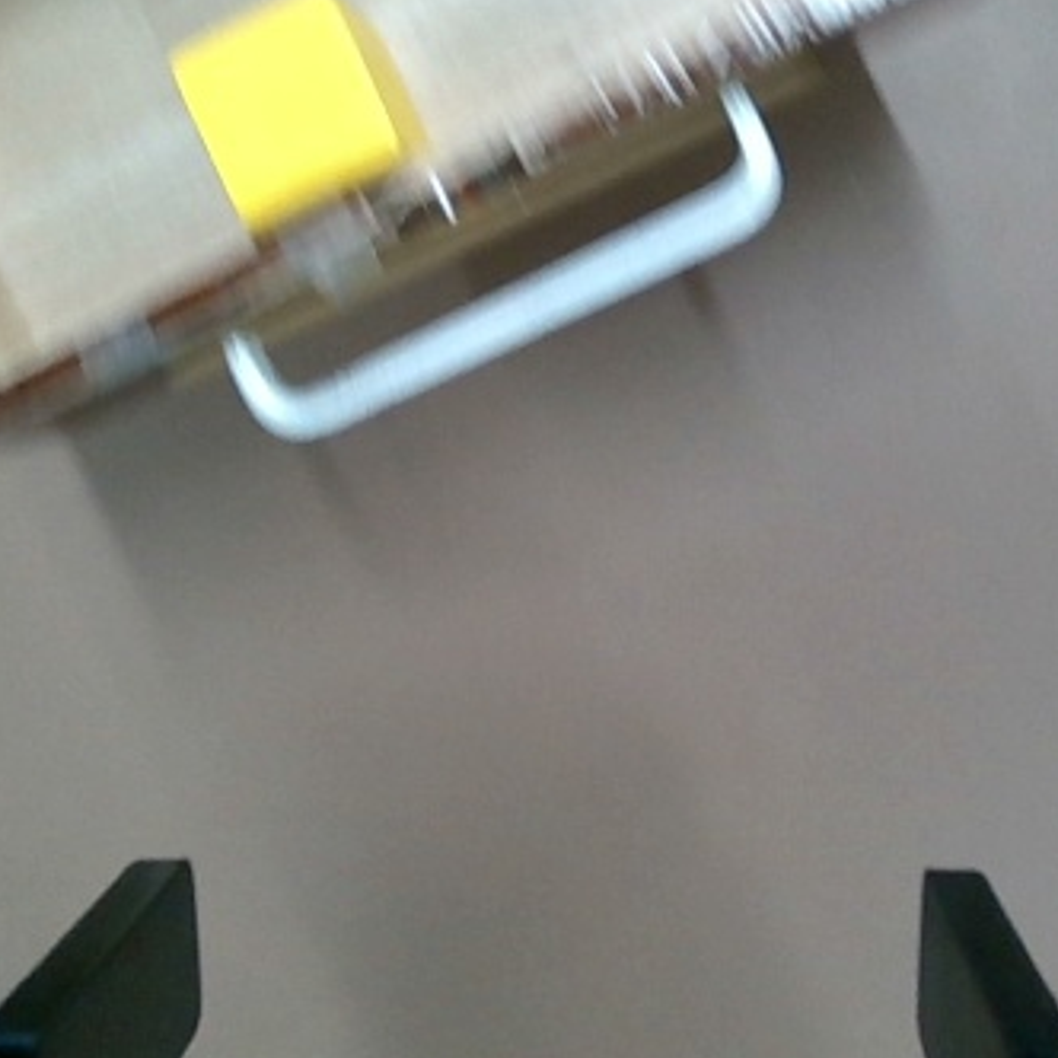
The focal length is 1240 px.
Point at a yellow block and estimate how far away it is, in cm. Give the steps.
Pixel: (285, 94)
Edge pixels: (246, 14), (340, 195)
Size in pixels = sqrt((340 - 246)^2 + (195 - 14)^2) = 204 px
True size: about 5.4 cm
Distance from the camera = focal length * true size / size in pixels = 1240 * 5.4 / 204 = 32.8 cm
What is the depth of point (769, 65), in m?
0.313
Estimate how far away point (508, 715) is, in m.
0.497
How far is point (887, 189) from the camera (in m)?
0.475
